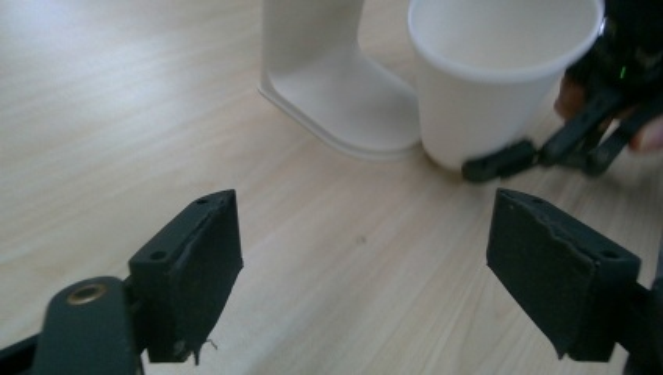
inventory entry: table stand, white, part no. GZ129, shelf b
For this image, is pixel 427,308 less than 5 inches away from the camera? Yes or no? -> no
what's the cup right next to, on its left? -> a white stand with a flat base
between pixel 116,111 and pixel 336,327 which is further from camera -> pixel 116,111
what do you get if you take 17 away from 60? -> 60 minus 17 is 43.
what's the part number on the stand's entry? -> GZ129
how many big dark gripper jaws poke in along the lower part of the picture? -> there are two of them, one on each side.
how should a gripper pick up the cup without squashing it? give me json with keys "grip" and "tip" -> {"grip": "gentle, from both sides", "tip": "keep it upright and don't squeeze hard"}
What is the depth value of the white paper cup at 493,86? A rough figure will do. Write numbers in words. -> six inches
